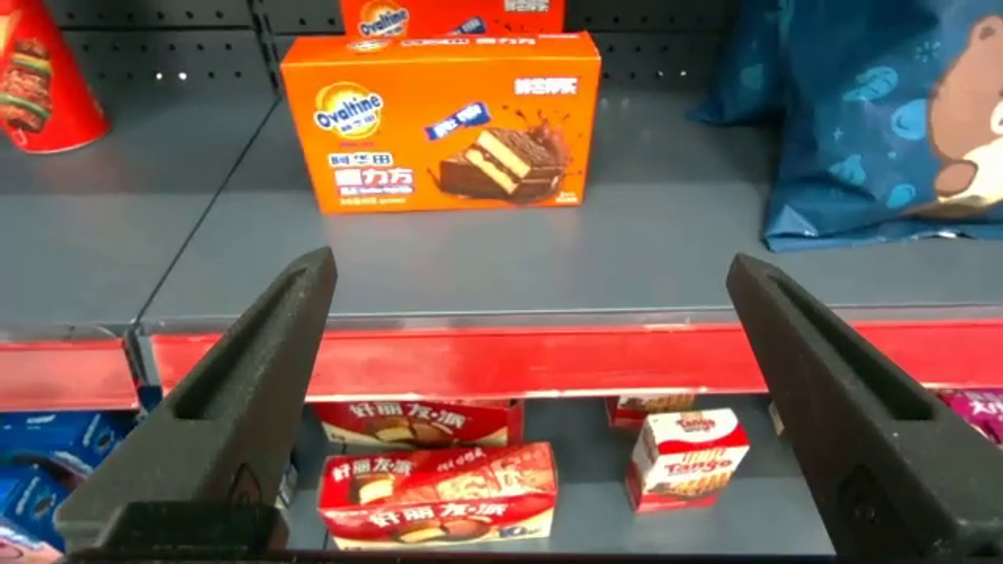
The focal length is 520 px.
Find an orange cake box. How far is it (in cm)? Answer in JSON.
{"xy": [444, 122], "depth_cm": 31.2}
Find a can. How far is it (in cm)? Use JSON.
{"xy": [54, 119], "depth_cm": 39.2}
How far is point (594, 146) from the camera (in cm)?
43.5
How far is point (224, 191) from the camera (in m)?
0.37
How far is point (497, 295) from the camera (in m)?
0.30
